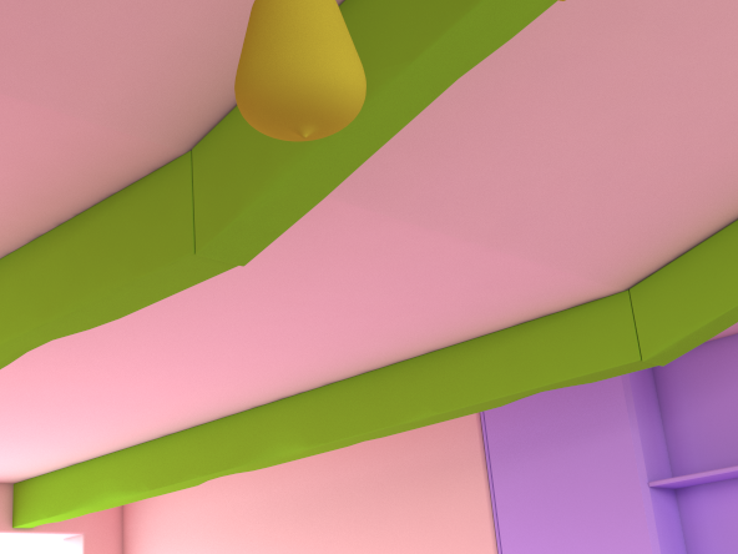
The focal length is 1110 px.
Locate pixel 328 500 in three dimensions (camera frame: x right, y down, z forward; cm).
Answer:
(-22, 122, 607)

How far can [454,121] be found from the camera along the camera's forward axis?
288 cm

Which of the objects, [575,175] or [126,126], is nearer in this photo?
[126,126]

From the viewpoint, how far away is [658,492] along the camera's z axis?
4.84 m

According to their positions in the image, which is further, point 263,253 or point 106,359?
point 106,359

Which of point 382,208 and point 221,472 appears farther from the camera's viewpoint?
point 221,472

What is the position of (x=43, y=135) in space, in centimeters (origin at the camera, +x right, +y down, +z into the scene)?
(-75, -33, 252)

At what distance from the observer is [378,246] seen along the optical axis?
11.2 feet

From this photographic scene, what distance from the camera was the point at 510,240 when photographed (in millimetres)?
3524

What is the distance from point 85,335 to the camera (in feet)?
13.2

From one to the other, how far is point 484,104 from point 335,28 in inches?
81.2

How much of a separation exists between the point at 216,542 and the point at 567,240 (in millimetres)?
3797

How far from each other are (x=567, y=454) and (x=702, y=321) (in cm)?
138

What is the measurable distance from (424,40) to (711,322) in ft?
6.88

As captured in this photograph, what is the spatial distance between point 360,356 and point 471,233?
4.51 ft

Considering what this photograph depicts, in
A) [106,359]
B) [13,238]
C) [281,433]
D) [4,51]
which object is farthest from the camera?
[281,433]

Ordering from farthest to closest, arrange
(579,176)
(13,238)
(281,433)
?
(281,433)
(579,176)
(13,238)

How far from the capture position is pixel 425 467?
222 inches

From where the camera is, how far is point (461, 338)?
4.54m

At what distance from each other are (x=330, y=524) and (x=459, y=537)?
0.88m

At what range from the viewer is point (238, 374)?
478 cm

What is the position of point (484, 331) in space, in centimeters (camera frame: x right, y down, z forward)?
(46, 22, 447)

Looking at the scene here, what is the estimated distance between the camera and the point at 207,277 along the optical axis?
2.74m
